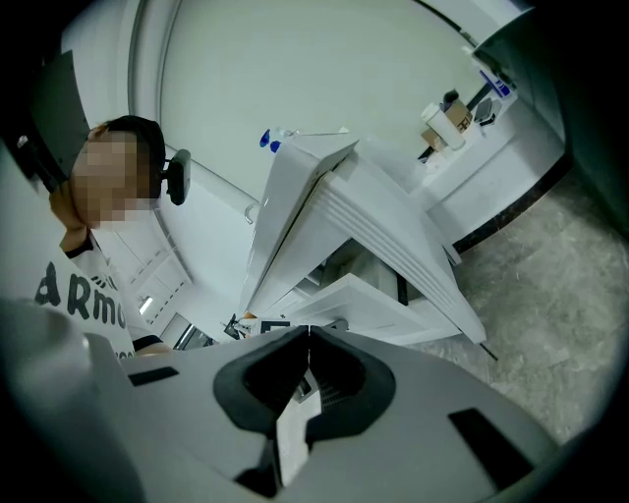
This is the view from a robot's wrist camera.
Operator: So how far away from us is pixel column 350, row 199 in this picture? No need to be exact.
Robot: 0.19 metres, roughly.
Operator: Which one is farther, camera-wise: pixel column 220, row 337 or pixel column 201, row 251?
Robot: Farther: pixel column 220, row 337
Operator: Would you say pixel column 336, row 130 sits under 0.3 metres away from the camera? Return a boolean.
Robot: false
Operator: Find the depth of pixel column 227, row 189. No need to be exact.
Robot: Close to 0.92 metres.
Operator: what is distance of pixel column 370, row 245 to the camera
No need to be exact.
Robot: Its depth is about 0.23 metres.
